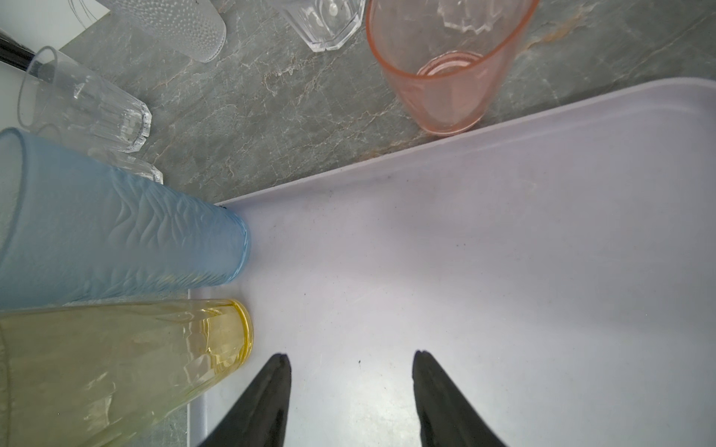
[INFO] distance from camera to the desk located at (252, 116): 25.7 cm
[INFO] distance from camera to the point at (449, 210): 17.0 cm
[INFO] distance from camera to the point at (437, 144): 16.7 cm
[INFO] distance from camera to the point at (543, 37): 16.2 cm
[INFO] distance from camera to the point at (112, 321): 14.4 cm
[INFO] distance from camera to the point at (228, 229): 21.0 cm
